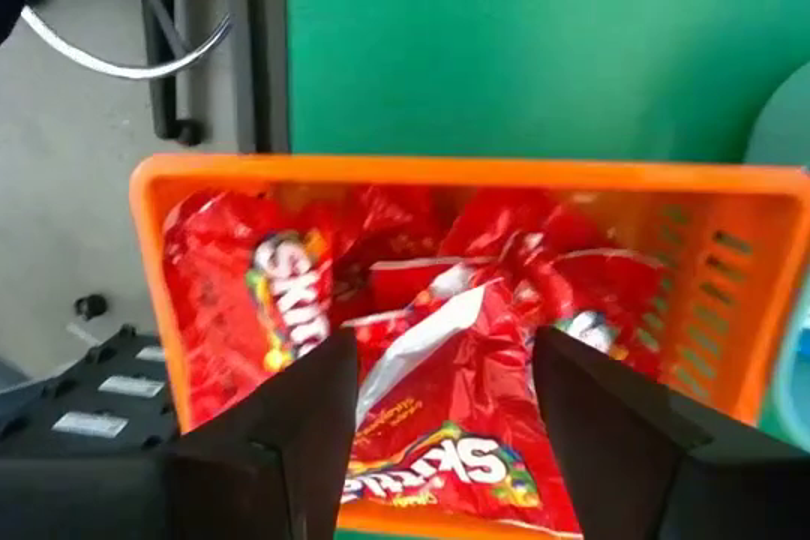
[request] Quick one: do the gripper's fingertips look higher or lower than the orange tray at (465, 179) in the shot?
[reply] Lower.
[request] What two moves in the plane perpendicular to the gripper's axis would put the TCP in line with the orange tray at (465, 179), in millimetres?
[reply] Right: 3 mm / up: 37 mm.
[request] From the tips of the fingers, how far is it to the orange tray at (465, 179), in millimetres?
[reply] ~38 mm.
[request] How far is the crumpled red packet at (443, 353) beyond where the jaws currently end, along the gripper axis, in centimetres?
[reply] ~1.7 cm.
